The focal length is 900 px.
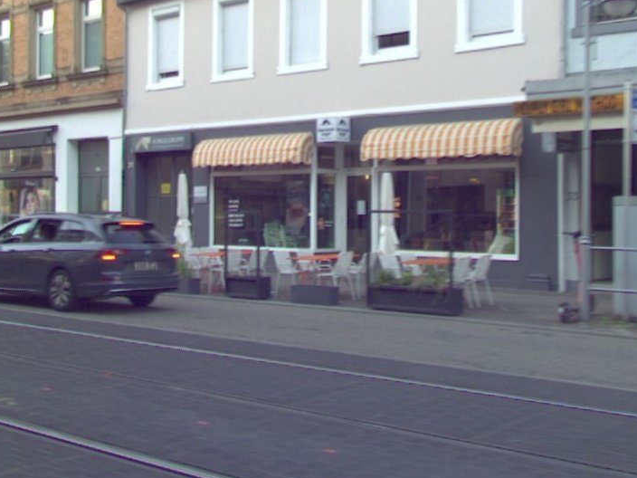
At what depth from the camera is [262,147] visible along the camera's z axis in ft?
67.1

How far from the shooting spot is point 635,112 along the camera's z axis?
14133 mm

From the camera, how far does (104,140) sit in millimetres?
24848

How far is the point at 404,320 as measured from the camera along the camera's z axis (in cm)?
1335

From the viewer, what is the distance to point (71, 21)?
25.4m

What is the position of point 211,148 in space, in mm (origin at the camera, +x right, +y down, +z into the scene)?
(-2582, -2133, 21468)

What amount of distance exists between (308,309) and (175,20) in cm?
1137

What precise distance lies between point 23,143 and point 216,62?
8.21 m

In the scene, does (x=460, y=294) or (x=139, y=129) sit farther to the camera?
(x=139, y=129)

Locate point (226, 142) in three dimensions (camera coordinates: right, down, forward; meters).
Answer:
(-2.21, -2.26, 21.48)

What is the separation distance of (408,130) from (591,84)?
465cm

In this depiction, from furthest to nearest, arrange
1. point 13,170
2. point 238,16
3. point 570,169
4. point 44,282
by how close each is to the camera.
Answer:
point 13,170 → point 238,16 → point 570,169 → point 44,282

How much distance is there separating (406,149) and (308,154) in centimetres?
276

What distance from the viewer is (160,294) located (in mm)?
12712

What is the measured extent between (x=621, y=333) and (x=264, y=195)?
13658 mm

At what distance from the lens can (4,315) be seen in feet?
40.1

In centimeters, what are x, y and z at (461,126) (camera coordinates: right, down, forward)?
(277, -214, 1765)

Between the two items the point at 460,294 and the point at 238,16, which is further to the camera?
the point at 238,16

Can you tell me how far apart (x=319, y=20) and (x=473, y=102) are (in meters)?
4.51

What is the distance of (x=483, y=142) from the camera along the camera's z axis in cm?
1698

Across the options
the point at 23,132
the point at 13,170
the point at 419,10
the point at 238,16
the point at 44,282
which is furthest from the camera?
the point at 13,170

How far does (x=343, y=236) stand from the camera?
20.7 metres

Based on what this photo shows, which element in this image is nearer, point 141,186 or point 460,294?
point 460,294
